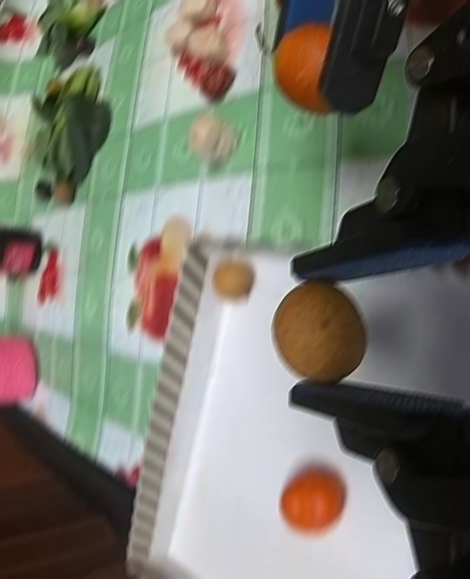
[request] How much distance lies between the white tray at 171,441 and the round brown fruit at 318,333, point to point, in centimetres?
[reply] 18.7 centimeters
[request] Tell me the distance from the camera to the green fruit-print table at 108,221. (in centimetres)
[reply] 37.9 centimeters
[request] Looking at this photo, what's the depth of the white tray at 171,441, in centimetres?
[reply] 26.2 centimeters
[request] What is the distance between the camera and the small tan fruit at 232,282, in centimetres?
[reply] 25.1 centimeters
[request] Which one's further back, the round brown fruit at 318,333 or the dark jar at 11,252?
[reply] the dark jar
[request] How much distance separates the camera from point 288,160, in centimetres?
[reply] 25.6 centimeters
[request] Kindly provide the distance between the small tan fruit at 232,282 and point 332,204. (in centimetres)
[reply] 7.2 centimeters
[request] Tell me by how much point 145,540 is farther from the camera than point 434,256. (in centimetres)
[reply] 17.4 centimeters
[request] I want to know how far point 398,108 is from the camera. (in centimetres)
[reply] 20.8 centimeters
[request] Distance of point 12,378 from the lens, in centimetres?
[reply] 43.1 centimeters
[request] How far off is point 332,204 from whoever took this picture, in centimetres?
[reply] 23.4 centimeters
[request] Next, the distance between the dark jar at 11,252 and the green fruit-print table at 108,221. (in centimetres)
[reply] 14.8 centimeters
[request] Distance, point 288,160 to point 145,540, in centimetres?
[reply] 26.2 centimeters
